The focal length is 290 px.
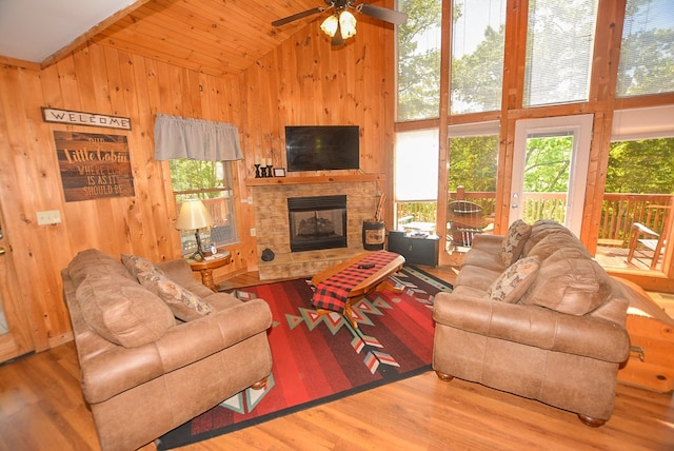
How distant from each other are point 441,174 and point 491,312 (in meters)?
3.09

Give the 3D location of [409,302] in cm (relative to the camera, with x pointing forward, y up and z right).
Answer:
(341, -91, 84)

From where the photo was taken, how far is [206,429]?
1.80 metres

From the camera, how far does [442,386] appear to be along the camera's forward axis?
2.10 meters

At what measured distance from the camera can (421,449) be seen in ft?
5.32

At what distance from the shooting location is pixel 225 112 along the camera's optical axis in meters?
4.20

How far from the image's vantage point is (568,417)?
1.80 metres

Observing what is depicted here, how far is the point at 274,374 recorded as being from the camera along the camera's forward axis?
2.28 metres

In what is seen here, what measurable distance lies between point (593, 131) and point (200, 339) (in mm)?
4785

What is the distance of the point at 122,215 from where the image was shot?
3.19 meters

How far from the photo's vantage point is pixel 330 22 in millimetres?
2662

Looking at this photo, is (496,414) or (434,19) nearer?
(496,414)

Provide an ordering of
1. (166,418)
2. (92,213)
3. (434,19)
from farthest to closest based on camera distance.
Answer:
1. (434,19)
2. (92,213)
3. (166,418)

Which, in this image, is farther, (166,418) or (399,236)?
(399,236)

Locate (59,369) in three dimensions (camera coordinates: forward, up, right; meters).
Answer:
(2.43, -1.20, -2.32)

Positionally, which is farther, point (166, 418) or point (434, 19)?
point (434, 19)

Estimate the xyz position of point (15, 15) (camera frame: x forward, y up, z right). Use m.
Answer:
(1.75, 1.27, -1.94)

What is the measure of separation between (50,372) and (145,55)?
3260 millimetres

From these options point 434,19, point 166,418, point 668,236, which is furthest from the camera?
point 434,19

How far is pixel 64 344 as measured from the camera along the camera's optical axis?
9.23ft

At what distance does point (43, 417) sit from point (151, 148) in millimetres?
2645

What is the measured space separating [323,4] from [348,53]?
2.58 ft

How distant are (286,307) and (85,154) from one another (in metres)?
2.56
